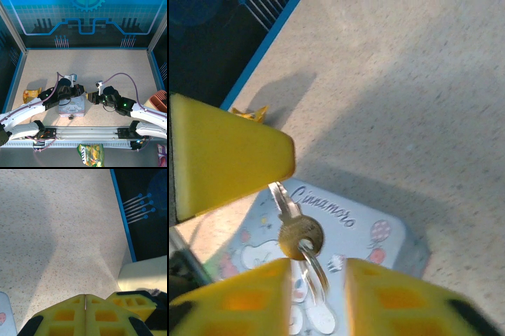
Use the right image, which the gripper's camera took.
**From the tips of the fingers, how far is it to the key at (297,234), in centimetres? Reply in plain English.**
The Euclidean distance from the gripper fingertips to the key at (297,234) is 1.5 cm.

